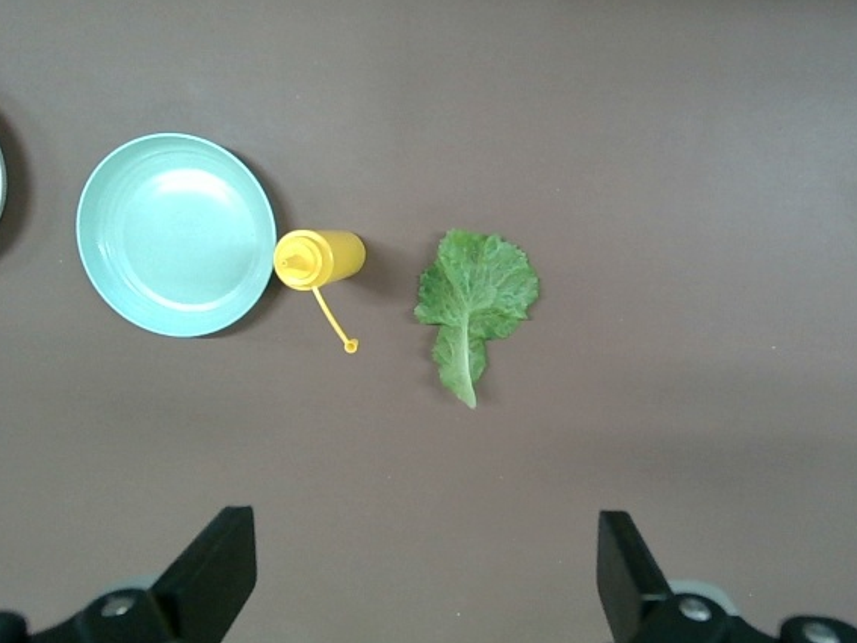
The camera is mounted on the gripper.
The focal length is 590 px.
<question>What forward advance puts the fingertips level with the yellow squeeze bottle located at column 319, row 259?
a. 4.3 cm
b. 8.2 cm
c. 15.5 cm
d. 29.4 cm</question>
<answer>d</answer>
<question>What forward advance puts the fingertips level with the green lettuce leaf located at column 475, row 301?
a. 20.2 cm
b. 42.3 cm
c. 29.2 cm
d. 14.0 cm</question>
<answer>b</answer>
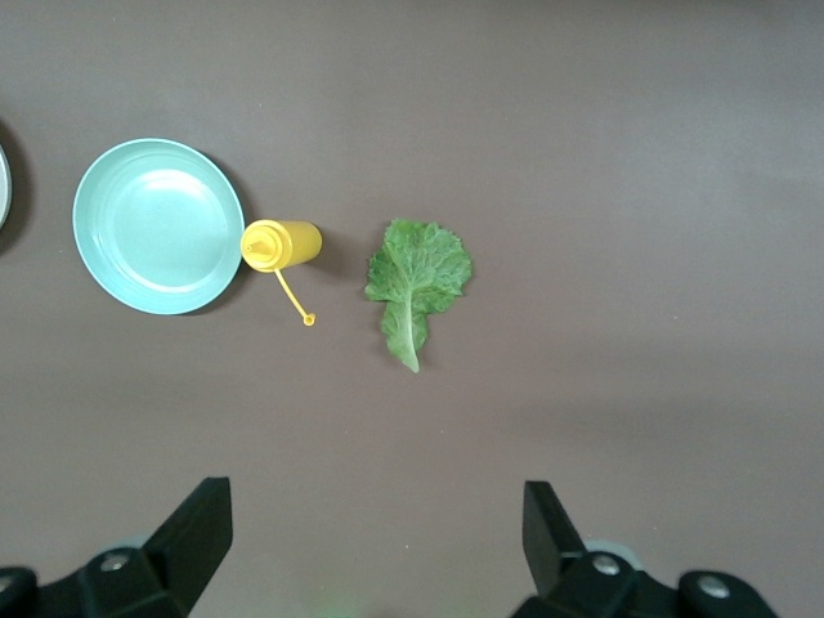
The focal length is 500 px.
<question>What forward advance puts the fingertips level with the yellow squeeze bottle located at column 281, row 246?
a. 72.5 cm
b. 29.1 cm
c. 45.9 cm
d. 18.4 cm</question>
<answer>b</answer>
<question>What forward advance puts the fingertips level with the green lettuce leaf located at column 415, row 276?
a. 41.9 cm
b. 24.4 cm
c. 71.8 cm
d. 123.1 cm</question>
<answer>a</answer>
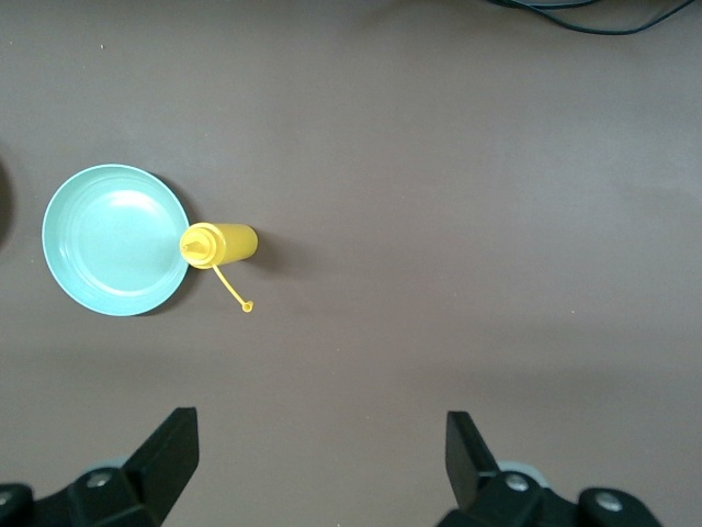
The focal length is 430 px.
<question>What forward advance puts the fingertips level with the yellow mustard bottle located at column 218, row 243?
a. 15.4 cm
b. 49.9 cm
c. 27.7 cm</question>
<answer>c</answer>
